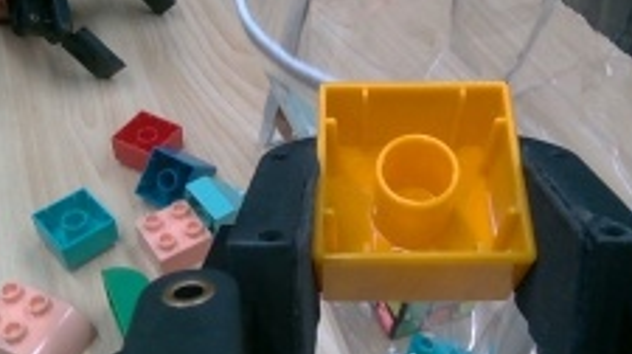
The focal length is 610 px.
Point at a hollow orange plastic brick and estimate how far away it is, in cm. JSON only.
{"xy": [425, 234], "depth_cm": 9.8}
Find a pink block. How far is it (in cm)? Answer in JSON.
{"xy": [29, 330], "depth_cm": 28.7}
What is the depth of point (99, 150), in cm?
39.9
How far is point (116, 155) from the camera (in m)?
0.39
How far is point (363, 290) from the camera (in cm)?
9.2
